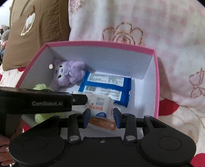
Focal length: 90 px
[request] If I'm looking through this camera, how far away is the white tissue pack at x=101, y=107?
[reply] Roughly 6.6 inches
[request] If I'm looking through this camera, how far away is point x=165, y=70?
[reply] Roughly 6.8 inches
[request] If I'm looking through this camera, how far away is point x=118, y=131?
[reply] Roughly 7.4 inches
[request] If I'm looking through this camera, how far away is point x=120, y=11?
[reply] Roughly 5.9 inches
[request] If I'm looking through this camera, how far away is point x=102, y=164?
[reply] Roughly 1.4 inches
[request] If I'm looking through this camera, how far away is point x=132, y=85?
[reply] Roughly 9.3 inches
